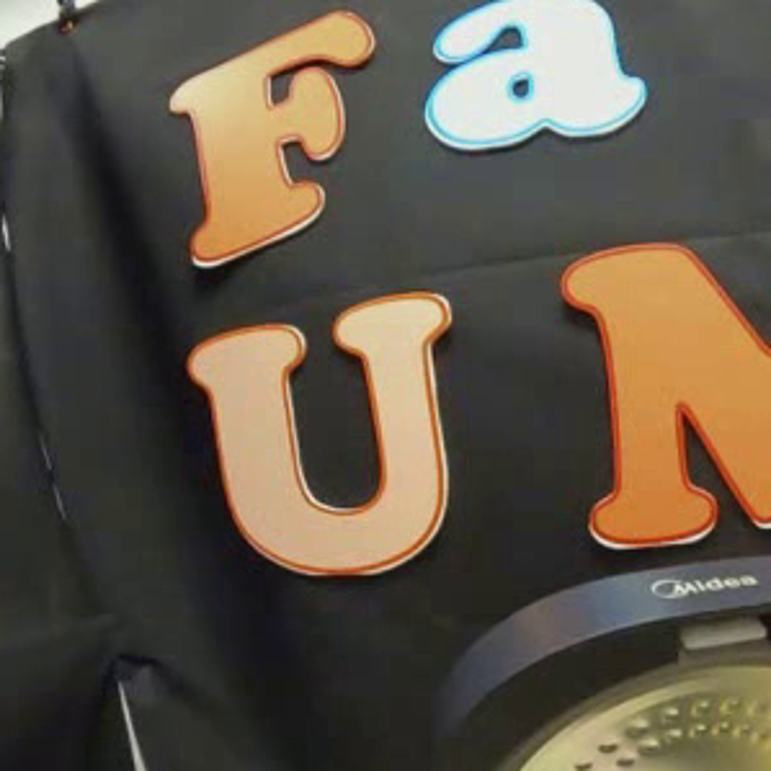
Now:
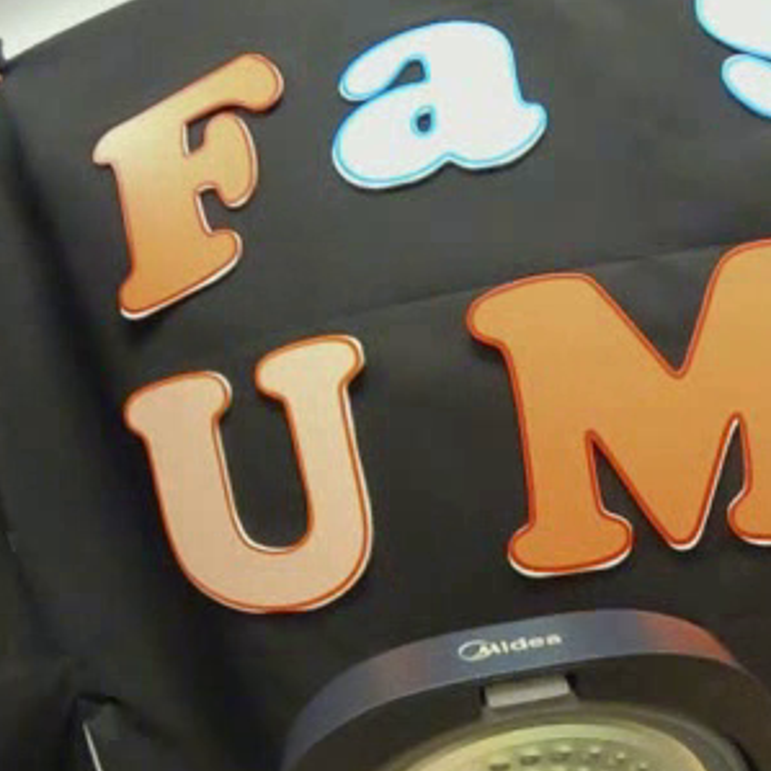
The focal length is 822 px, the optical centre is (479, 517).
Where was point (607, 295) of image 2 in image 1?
[704, 268]
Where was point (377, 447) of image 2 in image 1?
[459, 408]
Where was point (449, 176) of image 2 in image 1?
[546, 142]
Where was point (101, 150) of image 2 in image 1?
[179, 99]
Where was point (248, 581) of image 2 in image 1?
[309, 542]
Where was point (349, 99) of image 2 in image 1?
[443, 60]
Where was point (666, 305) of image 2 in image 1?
[761, 283]
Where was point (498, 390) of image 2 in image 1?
[589, 357]
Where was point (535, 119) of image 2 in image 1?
[634, 93]
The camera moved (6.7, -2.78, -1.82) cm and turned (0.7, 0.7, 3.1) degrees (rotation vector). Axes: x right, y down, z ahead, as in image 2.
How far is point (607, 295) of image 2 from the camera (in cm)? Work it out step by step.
Match in image 1: (704, 268)
Lens distortion: too large to triangulate
Depth ≈ 72.5 cm
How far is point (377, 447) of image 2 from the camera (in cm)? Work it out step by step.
Match in image 1: (459, 408)
Lens distortion: too large to triangulate
Depth ≈ 81.1 cm
